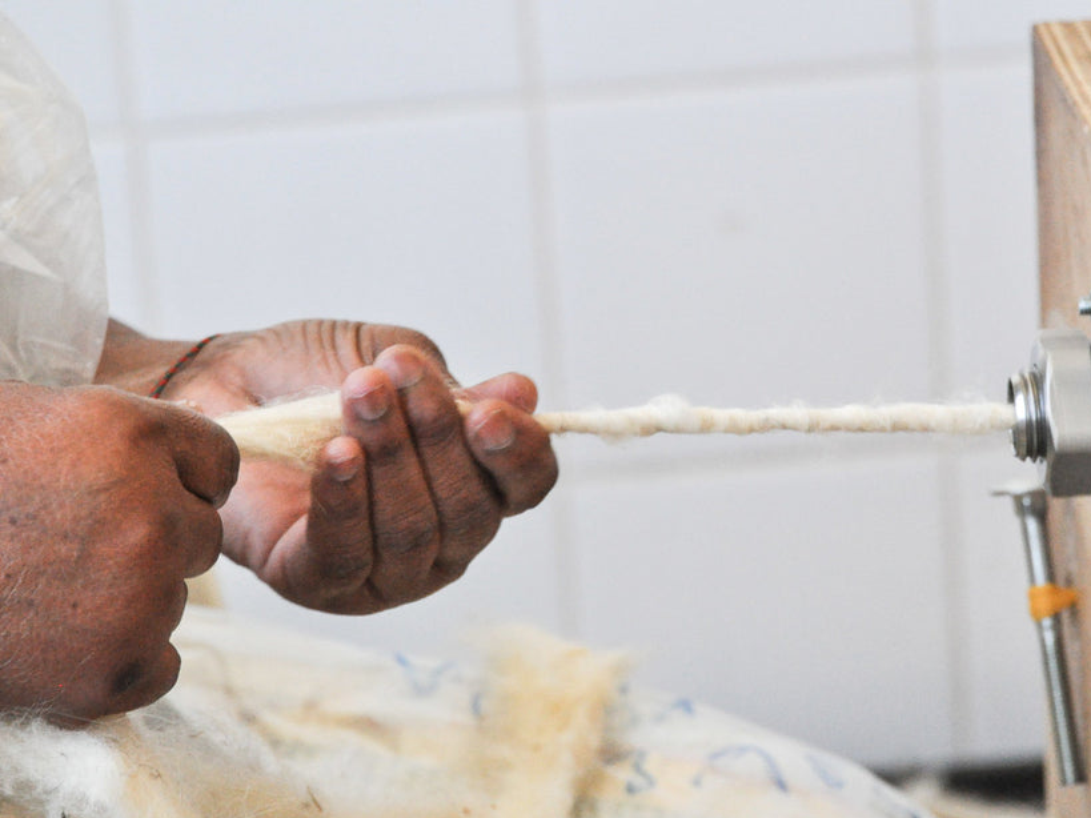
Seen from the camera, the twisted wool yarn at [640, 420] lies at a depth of 0.944 m.
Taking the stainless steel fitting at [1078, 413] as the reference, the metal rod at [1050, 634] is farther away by 0.228 m.
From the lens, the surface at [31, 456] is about 0.786 m away.
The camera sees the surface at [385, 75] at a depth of 1.588 m.
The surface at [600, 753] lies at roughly 1.106 m from the camera.
